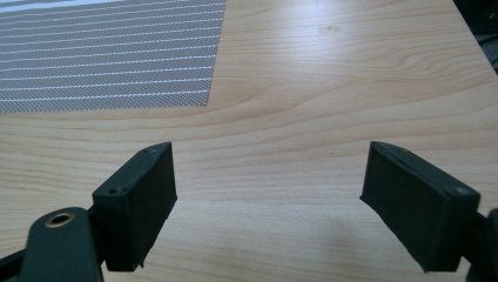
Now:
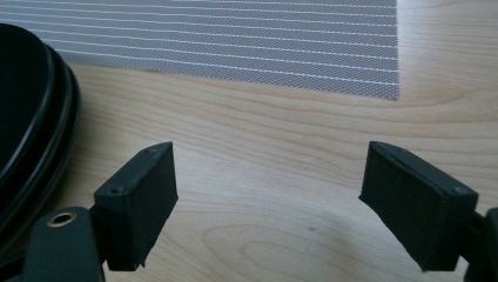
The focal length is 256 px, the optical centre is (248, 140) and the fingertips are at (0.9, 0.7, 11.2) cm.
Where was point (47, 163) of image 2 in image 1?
out of view
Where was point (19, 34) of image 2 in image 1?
out of view
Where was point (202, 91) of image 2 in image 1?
[35, 126]
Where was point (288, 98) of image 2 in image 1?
[113, 119]
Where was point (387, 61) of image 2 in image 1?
[204, 70]
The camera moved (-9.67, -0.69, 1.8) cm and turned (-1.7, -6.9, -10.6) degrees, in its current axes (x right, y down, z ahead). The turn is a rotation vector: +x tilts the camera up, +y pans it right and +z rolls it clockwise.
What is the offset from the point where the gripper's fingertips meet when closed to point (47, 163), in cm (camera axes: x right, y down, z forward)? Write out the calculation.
Same point in image 1: out of view, so can't triangulate
Estimated depth ≈ 12.6 cm
Right of the camera = (x - centre x) · depth / focal length = (47 - 248) · 12.6 / 256 = -9.9 cm
Down from the camera = (y - centre y) · depth / focal length = (163 - 140) · 12.6 / 256 = 1.1 cm
Offset = (right, down, depth) - fingertips = (-9.9, 1.1, 12.6) - (0.9, 0.7, 11.2) = (-10.8, 0.4, 1.4) cm
Between the fingers? no
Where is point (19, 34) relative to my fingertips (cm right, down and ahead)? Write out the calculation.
Same point in image 1: out of view, so can't triangulate
Estimated depth ≈ 16.9 cm
Right of the camera = (x - centre x) · depth / focal length = (19 - 248) · 16.9 / 256 = -15.1 cm
Down from the camera = (y - centre y) · depth / focal length = (34 - 140) · 16.9 / 256 = -7.0 cm
Offset = (right, down, depth) - fingertips = (-15.1, -7.0, 16.9) - (0.9, 0.7, 11.2) = (-16.0, -7.7, 5.7) cm
Between the fingers? no
